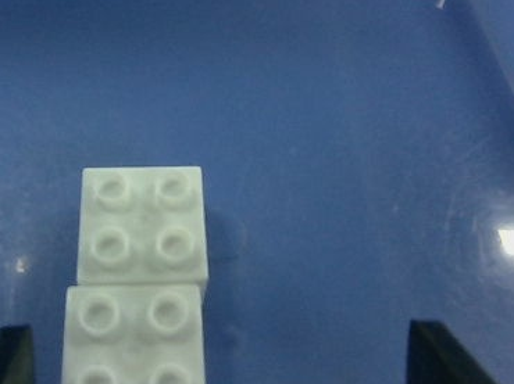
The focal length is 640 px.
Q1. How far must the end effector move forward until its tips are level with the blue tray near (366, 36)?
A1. roughly 3.1 inches

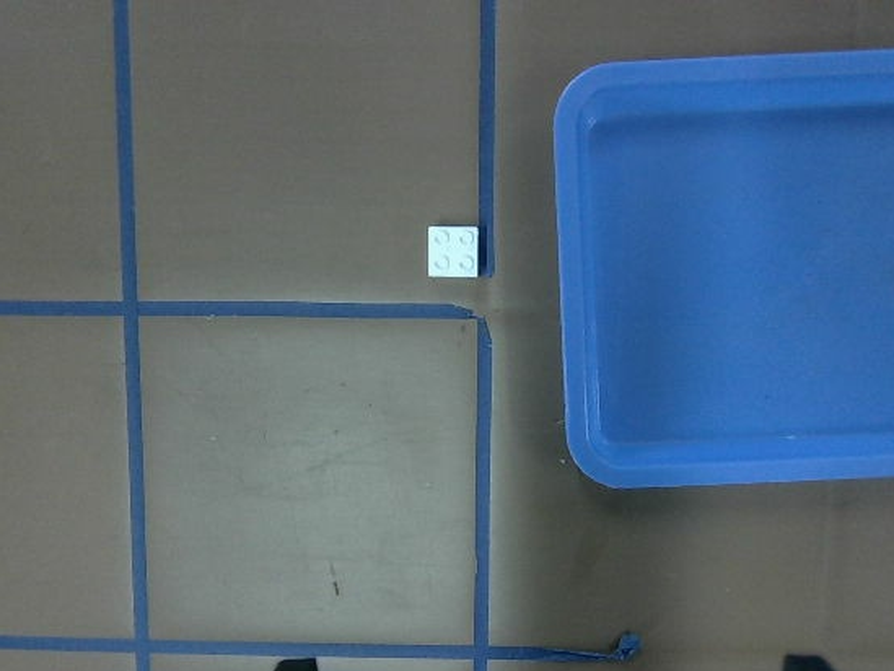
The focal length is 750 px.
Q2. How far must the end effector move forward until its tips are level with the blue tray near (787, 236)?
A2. roughly 14.0 inches

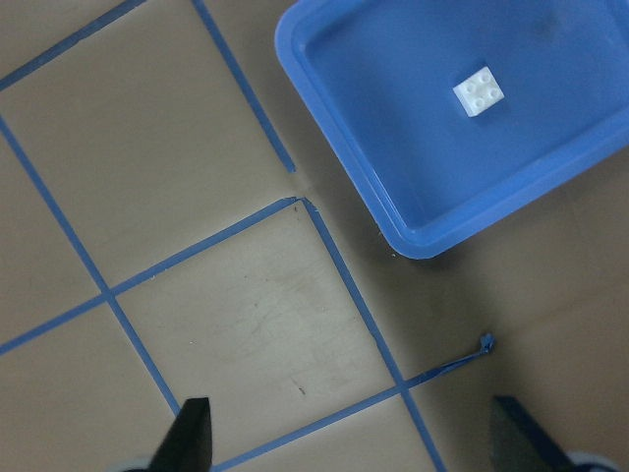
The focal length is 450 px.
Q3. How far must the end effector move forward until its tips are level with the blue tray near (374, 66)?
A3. roughly 12.5 inches

